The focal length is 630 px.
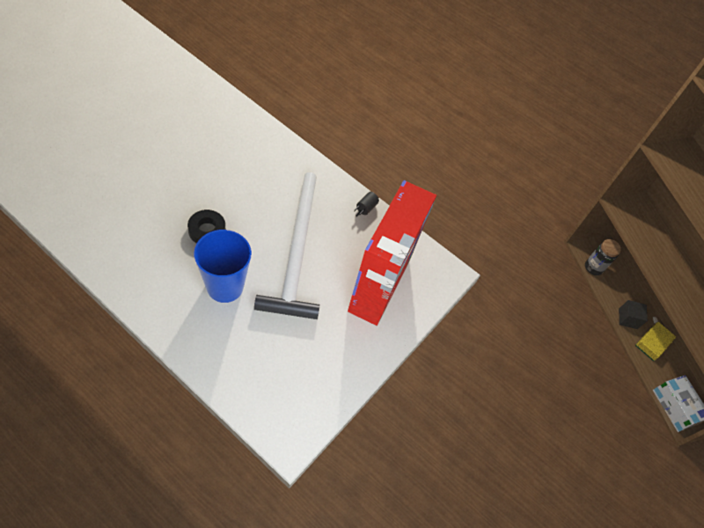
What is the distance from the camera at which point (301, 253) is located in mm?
1124

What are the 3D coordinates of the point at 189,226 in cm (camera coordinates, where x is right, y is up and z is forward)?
(-29.2, 6.7, 112.5)

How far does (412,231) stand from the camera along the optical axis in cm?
95.8

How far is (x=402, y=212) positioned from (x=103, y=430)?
108.0 centimetres

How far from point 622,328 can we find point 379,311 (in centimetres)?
123.7

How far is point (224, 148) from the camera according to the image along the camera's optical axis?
4.123 ft

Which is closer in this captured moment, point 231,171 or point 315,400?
point 315,400

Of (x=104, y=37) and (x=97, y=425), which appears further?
(x=97, y=425)

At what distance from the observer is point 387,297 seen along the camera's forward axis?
39.61 inches

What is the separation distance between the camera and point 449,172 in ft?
7.337

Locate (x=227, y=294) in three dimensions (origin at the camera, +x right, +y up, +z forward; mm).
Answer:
(-207, -51, 1043)

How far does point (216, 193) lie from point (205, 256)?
0.648ft

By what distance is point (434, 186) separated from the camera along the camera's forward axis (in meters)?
2.194

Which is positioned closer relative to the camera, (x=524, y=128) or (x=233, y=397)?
(x=233, y=397)

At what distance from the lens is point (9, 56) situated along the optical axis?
1.305 meters

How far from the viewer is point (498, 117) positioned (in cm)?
242.3

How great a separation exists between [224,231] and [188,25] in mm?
1737
